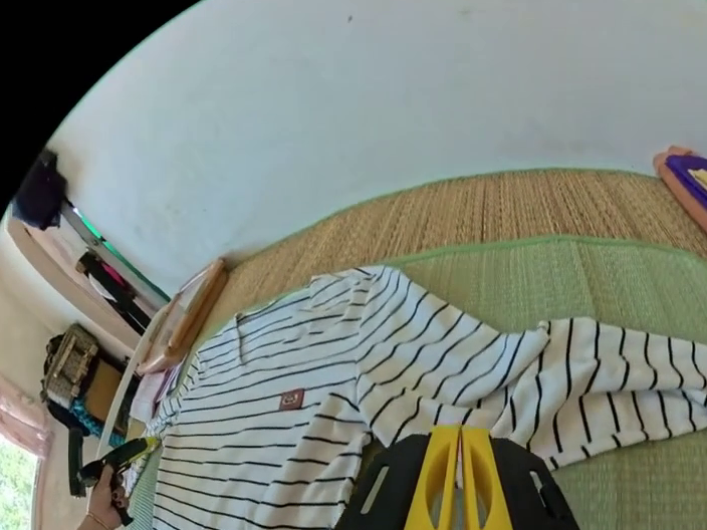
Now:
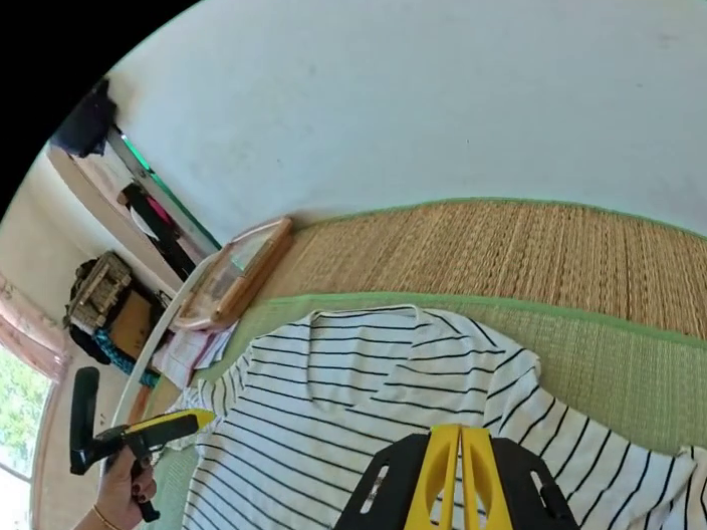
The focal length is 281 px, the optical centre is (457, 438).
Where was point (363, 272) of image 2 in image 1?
[277, 282]
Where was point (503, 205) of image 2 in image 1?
[383, 200]
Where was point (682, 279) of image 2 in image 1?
[538, 201]
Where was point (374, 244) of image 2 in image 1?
[285, 260]
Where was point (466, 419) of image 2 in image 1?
[342, 354]
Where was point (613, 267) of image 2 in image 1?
[469, 212]
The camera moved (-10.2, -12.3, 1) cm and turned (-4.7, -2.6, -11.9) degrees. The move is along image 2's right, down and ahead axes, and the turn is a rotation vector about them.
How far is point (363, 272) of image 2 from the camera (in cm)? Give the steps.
Same point in image 1: (277, 282)
Lens distortion: too large to triangulate
Depth by eye ≈ 40.4 cm
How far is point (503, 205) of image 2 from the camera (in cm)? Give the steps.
Same point in image 1: (383, 200)
Lens distortion: too large to triangulate
Depth by eye ≈ 37.9 cm
